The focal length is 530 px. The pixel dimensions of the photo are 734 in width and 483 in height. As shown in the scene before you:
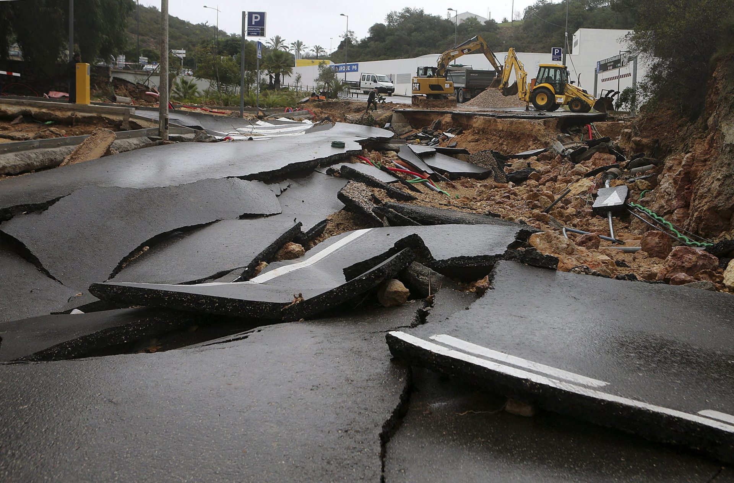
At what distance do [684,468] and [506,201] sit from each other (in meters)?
7.27

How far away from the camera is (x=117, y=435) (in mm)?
2074

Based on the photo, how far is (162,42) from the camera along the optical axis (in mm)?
10109

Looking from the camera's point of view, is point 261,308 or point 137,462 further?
point 261,308

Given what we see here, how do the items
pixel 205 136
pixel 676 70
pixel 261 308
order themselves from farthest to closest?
pixel 205 136 → pixel 676 70 → pixel 261 308

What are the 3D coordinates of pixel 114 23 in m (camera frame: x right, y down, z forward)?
(-13.90, -12.01, 29.23)

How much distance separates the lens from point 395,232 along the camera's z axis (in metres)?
5.16

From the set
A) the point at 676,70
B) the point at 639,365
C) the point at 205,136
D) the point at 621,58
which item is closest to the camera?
the point at 639,365

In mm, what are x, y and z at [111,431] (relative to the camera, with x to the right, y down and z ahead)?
(-1007, 751, 2100)

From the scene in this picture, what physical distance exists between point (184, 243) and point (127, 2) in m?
31.1

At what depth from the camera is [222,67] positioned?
31.0 metres

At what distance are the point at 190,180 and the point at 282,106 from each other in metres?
20.9

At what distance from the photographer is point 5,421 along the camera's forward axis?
219 cm

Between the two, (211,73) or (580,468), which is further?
(211,73)

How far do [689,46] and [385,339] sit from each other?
30.1ft

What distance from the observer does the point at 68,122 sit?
437 inches

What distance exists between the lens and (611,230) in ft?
22.3

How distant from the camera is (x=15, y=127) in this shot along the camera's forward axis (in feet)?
32.9

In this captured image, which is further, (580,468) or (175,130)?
(175,130)

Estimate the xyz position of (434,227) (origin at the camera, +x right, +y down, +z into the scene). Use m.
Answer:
(0.66, -0.13, 5.20)

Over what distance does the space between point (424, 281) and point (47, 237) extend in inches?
137

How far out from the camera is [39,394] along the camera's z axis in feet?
7.90

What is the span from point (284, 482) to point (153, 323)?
1.84 meters
